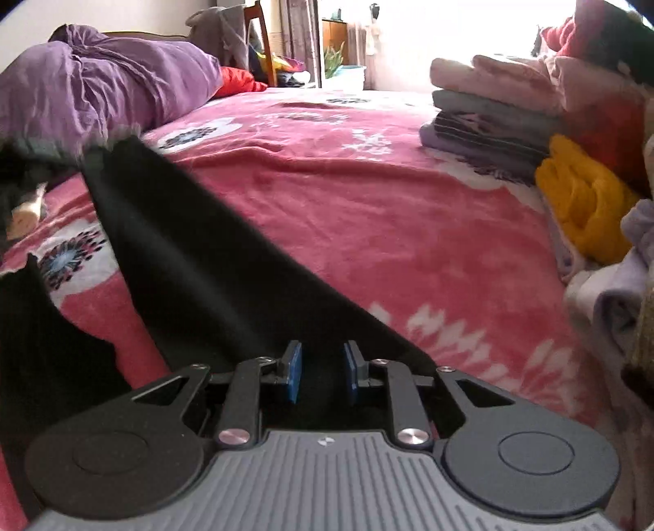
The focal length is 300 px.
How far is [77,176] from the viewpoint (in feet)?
1.665

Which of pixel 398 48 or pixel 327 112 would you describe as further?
pixel 398 48

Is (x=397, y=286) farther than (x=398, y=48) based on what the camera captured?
No

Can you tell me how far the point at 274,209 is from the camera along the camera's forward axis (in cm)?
27.7

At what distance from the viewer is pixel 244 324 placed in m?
0.159

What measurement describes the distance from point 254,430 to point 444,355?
0.128m

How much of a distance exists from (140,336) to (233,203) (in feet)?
0.550

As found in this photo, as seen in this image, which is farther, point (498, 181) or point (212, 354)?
point (498, 181)

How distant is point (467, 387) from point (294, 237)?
191 millimetres

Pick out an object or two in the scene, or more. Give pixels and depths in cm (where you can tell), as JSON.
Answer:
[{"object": "yellow garment", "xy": [585, 204]}, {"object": "pink flowered bedspread", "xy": [368, 196], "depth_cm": 28.1}]

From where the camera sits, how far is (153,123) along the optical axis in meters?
0.715

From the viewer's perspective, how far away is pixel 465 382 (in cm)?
7.8

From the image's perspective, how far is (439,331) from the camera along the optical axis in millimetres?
168

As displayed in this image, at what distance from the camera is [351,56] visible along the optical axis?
8.582 ft

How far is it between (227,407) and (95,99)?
0.832 m

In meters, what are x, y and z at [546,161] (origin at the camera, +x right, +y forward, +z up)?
(0.245, 0.248, 0.126)

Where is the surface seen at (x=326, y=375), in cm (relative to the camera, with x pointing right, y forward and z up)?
(0.2, 13.9, -4.7)

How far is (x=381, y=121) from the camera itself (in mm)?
510
